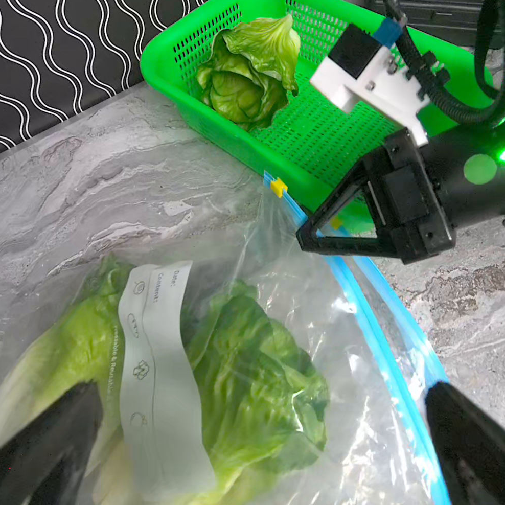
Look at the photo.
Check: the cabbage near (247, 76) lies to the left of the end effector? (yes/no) Yes
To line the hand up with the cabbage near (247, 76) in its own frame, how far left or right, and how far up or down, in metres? 0.021 m left, then 0.036 m up
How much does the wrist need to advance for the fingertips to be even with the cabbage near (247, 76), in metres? Roughly 0.370 m
